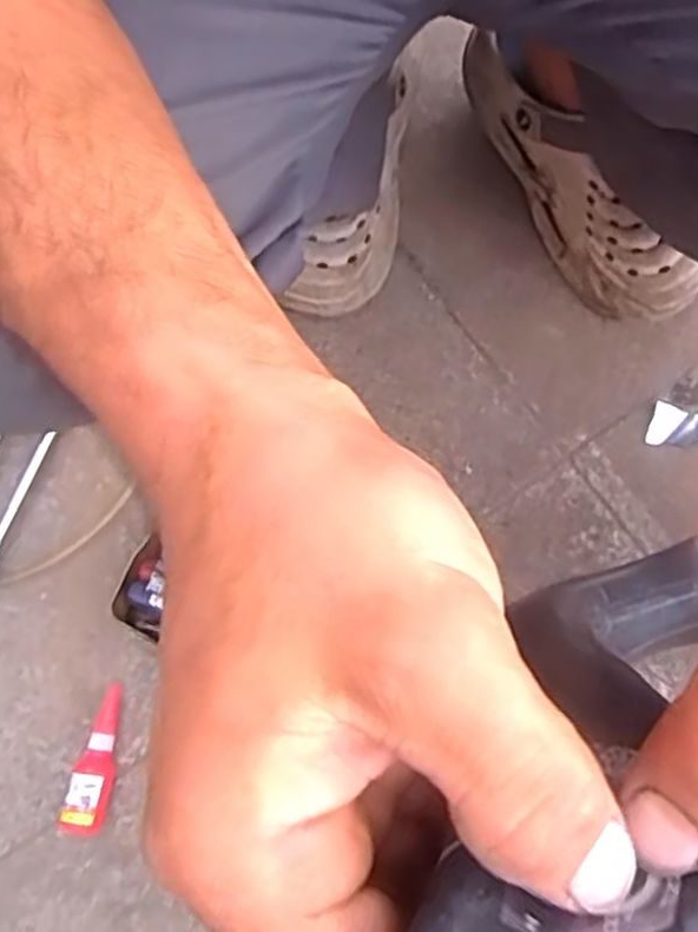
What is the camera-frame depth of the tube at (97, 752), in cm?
56.1
